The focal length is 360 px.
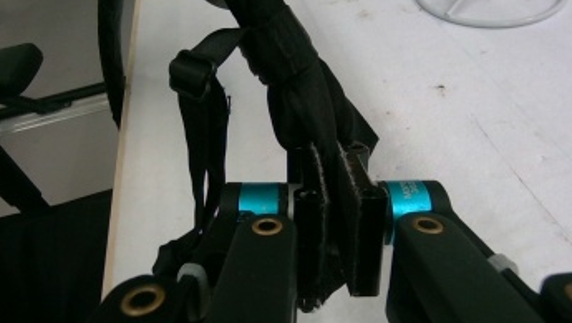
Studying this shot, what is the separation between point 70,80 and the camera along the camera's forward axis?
1.60m

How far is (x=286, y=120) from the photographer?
10.0cm

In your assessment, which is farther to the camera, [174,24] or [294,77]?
[174,24]

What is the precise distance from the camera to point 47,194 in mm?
1186

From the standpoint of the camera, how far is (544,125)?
24.6 centimetres

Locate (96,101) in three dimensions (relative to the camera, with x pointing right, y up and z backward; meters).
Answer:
(-0.767, 0.243, -1.456)

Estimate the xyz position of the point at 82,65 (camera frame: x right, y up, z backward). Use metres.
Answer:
(-0.946, 0.447, -1.659)

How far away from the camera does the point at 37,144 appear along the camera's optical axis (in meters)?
1.35

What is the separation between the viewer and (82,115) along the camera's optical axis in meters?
1.42

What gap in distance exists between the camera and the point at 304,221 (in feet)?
0.28

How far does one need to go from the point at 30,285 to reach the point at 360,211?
16.67 inches

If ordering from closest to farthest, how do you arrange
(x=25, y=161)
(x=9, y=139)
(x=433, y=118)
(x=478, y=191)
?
(x=478, y=191), (x=433, y=118), (x=25, y=161), (x=9, y=139)

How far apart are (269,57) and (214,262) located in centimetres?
5.1

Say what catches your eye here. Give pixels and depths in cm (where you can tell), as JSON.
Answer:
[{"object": "strap", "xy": [292, 81], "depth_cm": 9.4}, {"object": "buckle", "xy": [191, 75]}]

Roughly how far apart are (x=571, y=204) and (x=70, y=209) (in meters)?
0.49

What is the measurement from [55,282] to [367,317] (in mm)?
344

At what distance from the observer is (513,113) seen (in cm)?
25.6

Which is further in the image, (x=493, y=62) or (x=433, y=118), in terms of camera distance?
(x=493, y=62)
